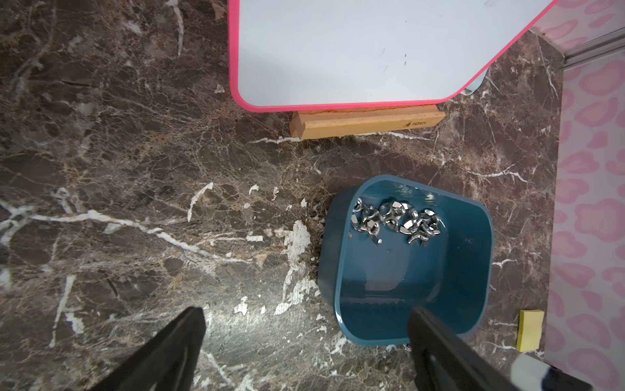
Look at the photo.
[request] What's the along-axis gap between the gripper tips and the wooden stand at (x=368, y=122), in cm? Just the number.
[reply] 16.9
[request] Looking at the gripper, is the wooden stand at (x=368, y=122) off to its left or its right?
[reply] right
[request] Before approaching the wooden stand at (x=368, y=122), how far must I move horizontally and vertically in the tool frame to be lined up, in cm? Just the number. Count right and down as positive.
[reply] 6.5, -4.9
